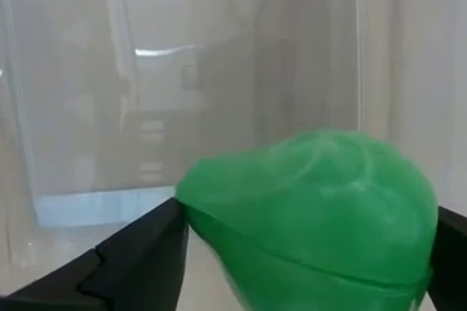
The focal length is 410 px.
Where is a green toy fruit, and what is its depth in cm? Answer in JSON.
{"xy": [314, 207], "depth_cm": 7.8}
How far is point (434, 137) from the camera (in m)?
0.150
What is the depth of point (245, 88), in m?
0.146
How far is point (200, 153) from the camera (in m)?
0.149
